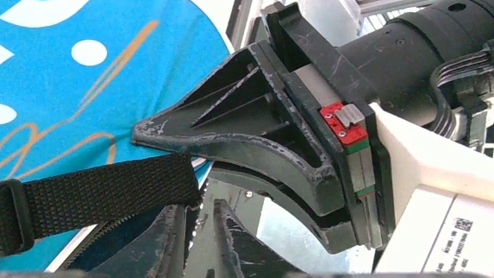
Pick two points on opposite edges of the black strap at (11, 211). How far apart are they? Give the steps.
Actual size ≈ 2.5 cm
Edges: (6, 181), (19, 251)
Size in the image = √((19 − 6)² + (251 − 181)²) = 71 px
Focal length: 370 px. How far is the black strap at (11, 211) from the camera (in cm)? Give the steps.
Depth = focal length × actual size ÷ size in the image = 370 × 2.5 ÷ 71 = 13.0 cm
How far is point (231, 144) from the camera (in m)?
0.161
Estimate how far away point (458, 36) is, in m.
0.140
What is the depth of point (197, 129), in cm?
18.4
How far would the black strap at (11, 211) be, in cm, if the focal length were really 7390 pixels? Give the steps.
Depth = focal length × actual size ÷ size in the image = 7390 × 2.5 ÷ 71 = 260.2 cm
